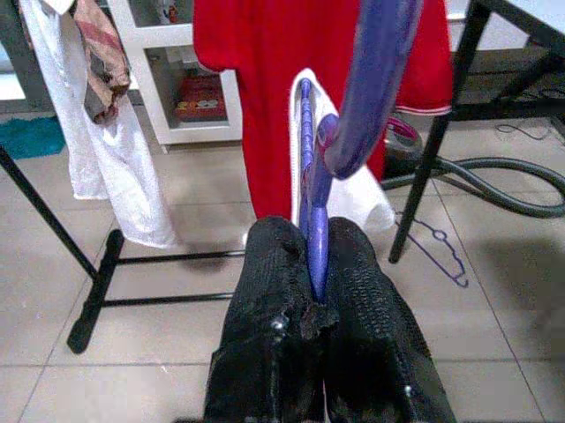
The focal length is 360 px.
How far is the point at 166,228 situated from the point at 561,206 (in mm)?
1130

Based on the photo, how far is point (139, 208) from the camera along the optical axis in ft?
2.251

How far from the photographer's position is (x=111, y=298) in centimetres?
95.2

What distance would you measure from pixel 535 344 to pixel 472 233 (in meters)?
0.328

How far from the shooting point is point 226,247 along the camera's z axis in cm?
105.9

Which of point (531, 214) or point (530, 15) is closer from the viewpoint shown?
point (530, 15)

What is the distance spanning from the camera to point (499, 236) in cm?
103.6

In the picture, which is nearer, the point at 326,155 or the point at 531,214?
the point at 326,155

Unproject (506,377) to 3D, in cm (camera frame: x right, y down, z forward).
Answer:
(49.8, 37.5, 78.5)

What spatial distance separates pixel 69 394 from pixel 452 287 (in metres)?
0.963

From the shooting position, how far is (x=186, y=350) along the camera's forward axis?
33.54 inches

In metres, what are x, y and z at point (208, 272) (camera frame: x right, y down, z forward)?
(-0.206, 0.180, 0.998)

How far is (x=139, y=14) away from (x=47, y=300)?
2.801 feet

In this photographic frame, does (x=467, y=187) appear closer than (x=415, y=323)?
No

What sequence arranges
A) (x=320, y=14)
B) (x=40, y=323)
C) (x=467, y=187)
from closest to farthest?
(x=320, y=14) → (x=40, y=323) → (x=467, y=187)

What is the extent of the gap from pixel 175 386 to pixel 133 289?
0.301 m

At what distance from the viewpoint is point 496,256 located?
987 millimetres

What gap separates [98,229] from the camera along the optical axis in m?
1.102

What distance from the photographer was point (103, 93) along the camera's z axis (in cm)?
50.3

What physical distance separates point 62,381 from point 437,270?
0.973 meters

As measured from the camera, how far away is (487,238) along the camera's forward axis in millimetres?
1034

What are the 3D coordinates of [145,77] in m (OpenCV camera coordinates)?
(-0.443, -0.428, 1.142)

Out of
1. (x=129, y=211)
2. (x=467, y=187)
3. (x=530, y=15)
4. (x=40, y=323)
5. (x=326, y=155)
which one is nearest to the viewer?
(x=326, y=155)
